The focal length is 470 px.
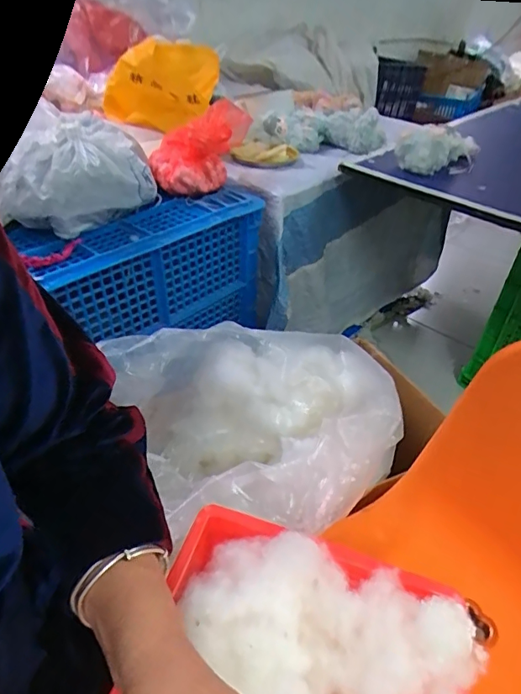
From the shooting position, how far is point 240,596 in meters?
0.361

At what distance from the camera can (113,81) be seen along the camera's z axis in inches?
34.56

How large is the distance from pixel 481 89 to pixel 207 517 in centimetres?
206.6

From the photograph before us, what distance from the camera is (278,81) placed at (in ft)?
4.373

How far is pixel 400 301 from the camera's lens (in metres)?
1.399

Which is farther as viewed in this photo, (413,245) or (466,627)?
(413,245)

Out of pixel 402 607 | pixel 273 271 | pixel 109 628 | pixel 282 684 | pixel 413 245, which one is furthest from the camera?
pixel 413 245

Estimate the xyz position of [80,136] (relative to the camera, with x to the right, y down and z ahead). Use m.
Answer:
(-0.243, -0.283, 0.638)

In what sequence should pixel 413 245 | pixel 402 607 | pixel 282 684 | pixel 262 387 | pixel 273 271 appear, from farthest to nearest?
pixel 413 245 > pixel 273 271 > pixel 262 387 > pixel 402 607 > pixel 282 684

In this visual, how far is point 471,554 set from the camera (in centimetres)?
53.2

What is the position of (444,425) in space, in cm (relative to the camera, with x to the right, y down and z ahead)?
(21.9, 9.3, 56.3)

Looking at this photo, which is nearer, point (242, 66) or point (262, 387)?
point (262, 387)

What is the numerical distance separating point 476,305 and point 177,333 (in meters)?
1.252

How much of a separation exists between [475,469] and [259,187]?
1.829 feet

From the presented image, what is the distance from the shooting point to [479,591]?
1.708 feet

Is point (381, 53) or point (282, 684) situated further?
point (381, 53)

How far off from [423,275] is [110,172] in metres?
1.015

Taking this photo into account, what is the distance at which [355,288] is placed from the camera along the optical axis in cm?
119.8

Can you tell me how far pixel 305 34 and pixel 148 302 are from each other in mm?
1092

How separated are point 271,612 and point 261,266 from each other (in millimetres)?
610

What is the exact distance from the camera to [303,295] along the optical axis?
93.9cm

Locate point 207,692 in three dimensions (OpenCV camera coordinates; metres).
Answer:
(-0.028, 0.181, 0.248)

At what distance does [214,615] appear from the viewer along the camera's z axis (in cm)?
35.2
